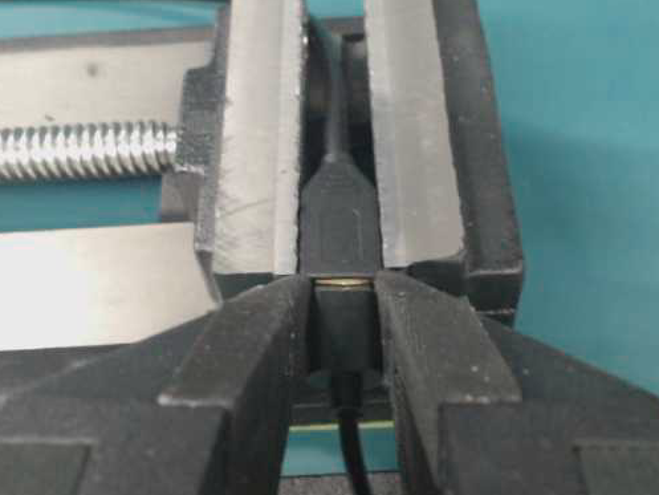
Locate the bench vise and estimate the distance from the camera (inches). Not visible? Then just say "null". x=261, y=126, 9 in
